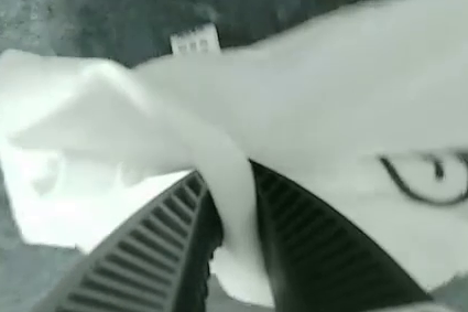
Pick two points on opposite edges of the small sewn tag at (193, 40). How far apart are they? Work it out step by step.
Real span ≈ 1.6 cm
Endpoints: (170, 44), (217, 37)
Span in pixels = √((217 - 170)² + (44 - 37)²) = 48 px
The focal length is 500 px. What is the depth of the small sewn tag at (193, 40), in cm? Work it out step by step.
Distance = focal length · real span / span in pixels = 500 · 1.6 / 48 = 16.7 cm
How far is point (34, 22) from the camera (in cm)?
15.9
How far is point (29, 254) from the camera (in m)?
0.197
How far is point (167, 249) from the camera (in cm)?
9.6
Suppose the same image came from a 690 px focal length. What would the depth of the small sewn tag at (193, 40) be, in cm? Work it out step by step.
Distance = focal length · real span / span in pixels = 690 · 1.6 / 48 = 23.0 cm
